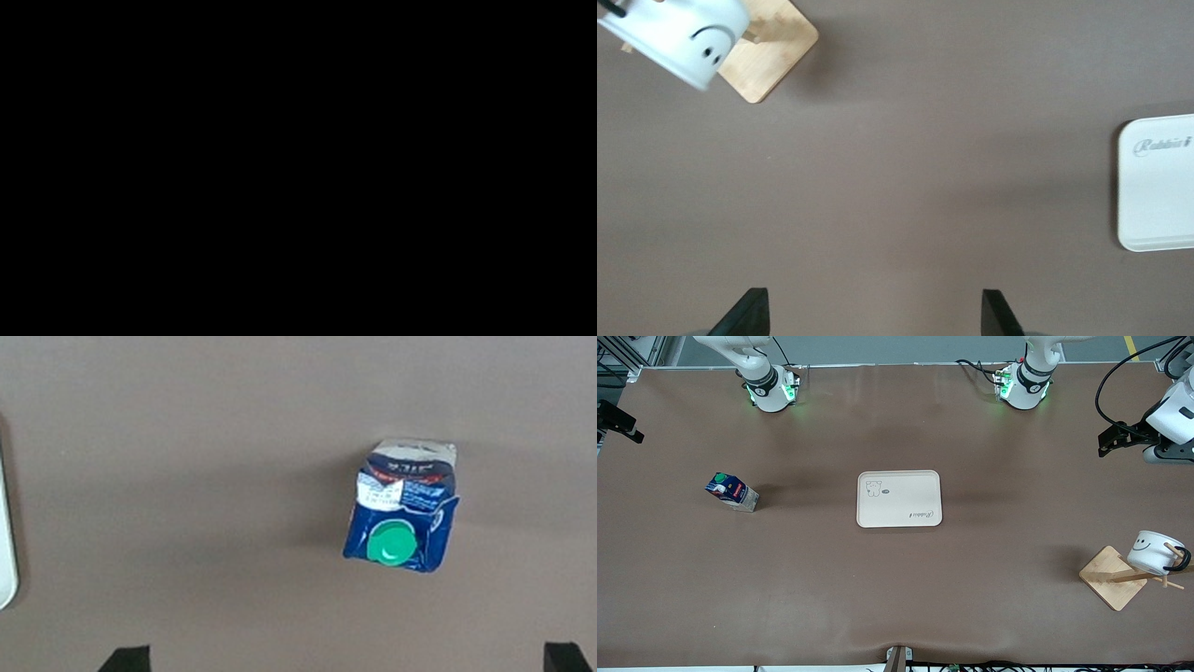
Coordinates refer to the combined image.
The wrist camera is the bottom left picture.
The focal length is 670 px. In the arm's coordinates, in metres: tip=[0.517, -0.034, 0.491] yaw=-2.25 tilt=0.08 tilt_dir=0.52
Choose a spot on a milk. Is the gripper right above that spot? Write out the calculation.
Milk: at (404, 516)
Where the gripper would land: (413, 430)
Gap right in the image ≈ 0.000 m
Gap up in the image ≈ -0.038 m
Image right, in the arm's axes = (cos(yaw), sin(yaw)) = (cos(-2.25), sin(-2.25)) = (-0.628, -0.778)
Image up, in the arm's axes = (-sin(yaw), cos(yaw)) = (0.778, -0.628)
Move = gap right × image right + gap up × image up = 0.000 × (-0.628, -0.778) + (-0.038) × (0.778, -0.628) = (-0.030, 0.024) m
Goal = tip + move = (0.517, -0.034) + (-0.030, 0.024) = (0.487, -0.010) m
Distance to move = √((-0.030)² + 0.024²) = 0.038 m
Lined up (within 0.02 m)? 0.038 ≥ 0.02, so no
